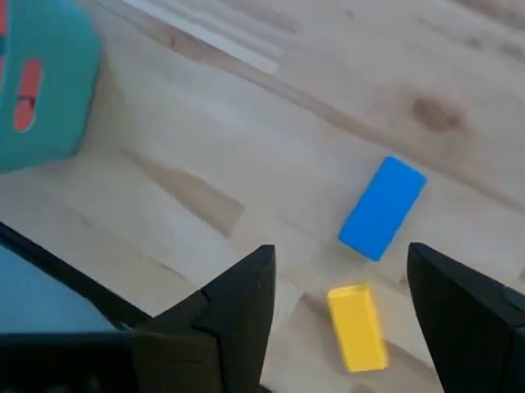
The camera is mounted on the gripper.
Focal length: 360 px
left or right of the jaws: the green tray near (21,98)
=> From what I can see, left.
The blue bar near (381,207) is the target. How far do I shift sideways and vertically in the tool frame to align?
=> It's 0.034 metres right and 0.032 metres down.
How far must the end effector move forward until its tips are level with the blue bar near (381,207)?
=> Looks like 0.118 metres.
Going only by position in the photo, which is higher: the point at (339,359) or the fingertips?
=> The fingertips are higher in the photo.
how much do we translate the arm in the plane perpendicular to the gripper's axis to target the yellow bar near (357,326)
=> Roughly 0.021 metres right and 0.119 metres down.
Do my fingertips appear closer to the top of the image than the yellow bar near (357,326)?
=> Yes.
